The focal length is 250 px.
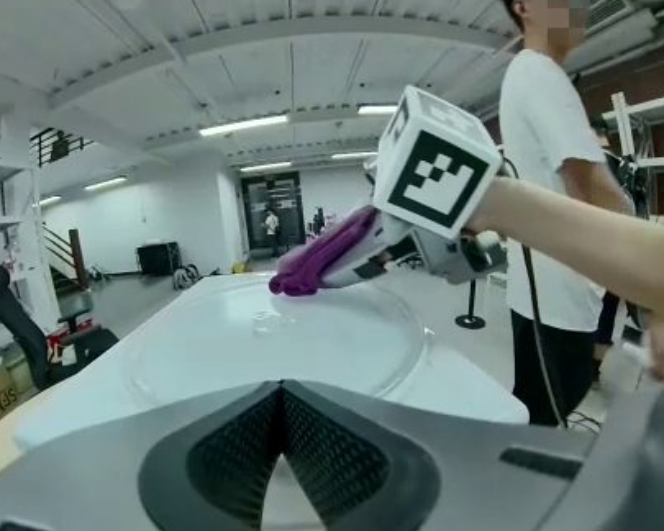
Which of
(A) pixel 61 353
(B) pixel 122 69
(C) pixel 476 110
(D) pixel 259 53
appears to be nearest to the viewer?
(A) pixel 61 353

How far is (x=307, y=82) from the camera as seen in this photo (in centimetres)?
283.1

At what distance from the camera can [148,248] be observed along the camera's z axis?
4188 millimetres

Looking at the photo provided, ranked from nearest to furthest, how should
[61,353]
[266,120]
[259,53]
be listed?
[61,353]
[259,53]
[266,120]

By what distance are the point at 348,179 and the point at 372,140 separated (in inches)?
40.17

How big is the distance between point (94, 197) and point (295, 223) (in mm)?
4638

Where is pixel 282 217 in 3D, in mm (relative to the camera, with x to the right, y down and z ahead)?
(-1018, -1031, 5093)

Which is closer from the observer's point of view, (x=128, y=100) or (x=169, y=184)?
(x=128, y=100)

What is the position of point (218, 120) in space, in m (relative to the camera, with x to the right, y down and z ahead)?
(-1.742, -2.389, 3.377)

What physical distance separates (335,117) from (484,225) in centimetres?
432.2

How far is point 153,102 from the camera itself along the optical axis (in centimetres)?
229.5

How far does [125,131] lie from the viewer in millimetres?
2742

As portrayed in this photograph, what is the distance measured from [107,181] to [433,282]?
6.568 metres

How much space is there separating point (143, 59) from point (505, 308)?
4637mm

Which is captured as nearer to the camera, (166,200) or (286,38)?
(286,38)

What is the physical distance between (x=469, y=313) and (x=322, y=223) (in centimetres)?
317.2

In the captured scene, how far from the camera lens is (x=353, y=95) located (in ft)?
11.119

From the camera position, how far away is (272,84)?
271.4cm

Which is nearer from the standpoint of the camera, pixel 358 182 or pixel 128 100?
pixel 128 100

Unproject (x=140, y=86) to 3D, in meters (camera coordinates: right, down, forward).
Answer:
(-2.052, -2.080, 1.876)

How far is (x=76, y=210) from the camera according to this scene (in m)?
3.707

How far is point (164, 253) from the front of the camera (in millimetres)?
4290

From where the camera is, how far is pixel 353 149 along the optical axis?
16.407ft
